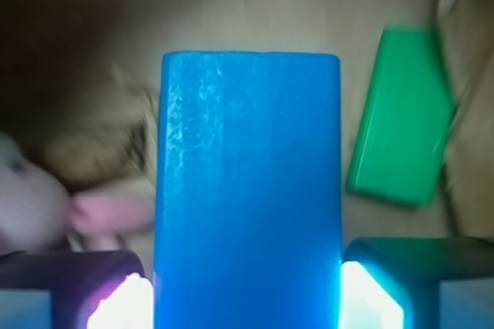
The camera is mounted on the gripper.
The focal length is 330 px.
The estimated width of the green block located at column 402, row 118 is 28 millimeters.
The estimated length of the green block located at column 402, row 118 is 63 millimeters.
